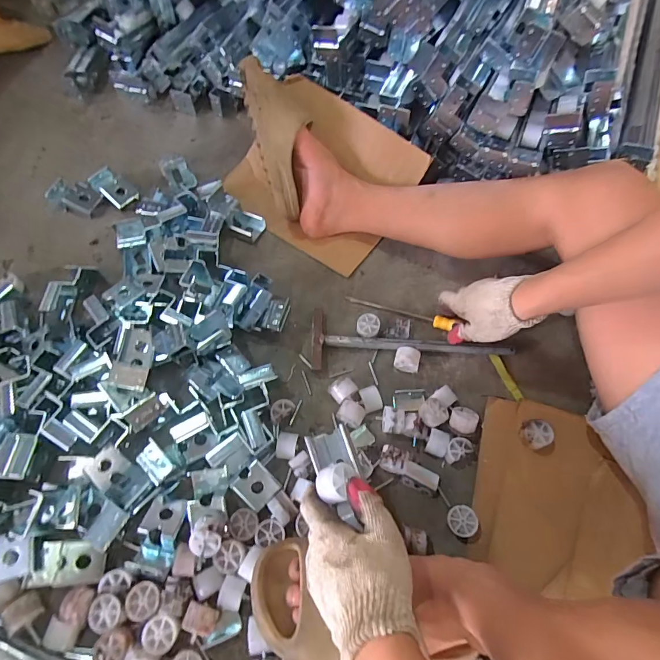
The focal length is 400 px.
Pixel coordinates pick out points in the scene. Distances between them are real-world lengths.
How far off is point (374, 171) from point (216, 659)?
2.314 feet

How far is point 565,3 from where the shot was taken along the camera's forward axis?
540 millimetres

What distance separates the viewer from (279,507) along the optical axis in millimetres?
475

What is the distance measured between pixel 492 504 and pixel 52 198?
86.4cm

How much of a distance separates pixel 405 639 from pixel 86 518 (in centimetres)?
41.5

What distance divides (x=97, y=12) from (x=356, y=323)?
35.55 inches

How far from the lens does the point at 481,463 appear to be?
53.8cm

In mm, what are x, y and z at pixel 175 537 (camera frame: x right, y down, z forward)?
(-182, 244, 468)

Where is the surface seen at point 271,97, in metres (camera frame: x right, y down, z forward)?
(-0.090, -0.358, 0.620)

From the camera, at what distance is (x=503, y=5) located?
605mm

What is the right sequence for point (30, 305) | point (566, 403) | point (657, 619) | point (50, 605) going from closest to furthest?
point (657, 619) → point (50, 605) → point (566, 403) → point (30, 305)

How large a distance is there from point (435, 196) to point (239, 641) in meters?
0.614

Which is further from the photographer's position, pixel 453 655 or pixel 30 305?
pixel 30 305

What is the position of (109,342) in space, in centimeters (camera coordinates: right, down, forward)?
(-30.9, 1.8, 56.0)

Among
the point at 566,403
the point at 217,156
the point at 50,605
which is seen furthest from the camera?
the point at 217,156

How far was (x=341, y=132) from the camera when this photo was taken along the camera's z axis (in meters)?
0.659

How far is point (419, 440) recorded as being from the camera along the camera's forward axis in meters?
0.543

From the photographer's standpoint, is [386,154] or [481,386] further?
[386,154]

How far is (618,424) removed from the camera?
45.9cm

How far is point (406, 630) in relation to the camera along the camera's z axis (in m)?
0.279

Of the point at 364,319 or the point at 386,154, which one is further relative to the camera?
the point at 386,154

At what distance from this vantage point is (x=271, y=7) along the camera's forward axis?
0.716m

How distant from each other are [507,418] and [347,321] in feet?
0.880
